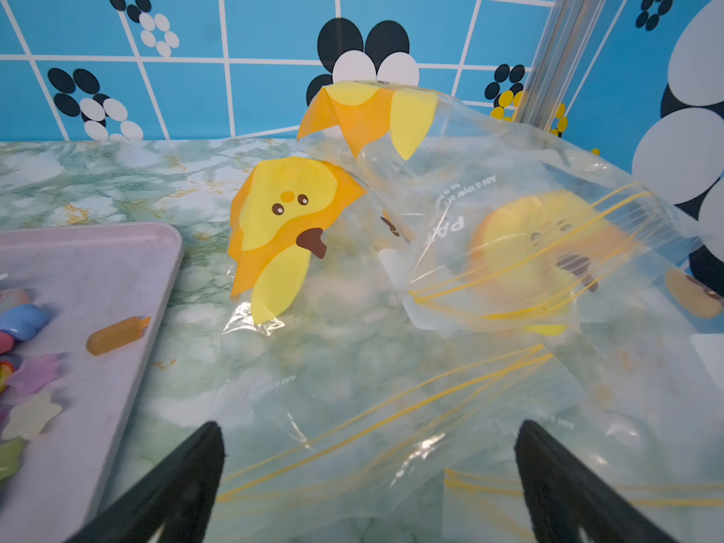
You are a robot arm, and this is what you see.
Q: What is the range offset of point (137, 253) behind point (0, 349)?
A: It's 6.3 centimetres farther away.
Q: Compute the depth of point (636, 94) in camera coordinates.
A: 31.9 centimetres from the camera.
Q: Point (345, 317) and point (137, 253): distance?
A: 16.7 centimetres
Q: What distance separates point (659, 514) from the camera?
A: Depth: 14.8 centimetres.
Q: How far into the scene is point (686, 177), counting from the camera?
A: Depth: 27.9 centimetres.
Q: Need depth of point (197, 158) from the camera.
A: The camera is 33.4 centimetres from point (197, 158).
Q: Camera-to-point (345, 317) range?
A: Looks like 21.0 centimetres.
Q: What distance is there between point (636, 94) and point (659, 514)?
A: Close to 36.4 centimetres.
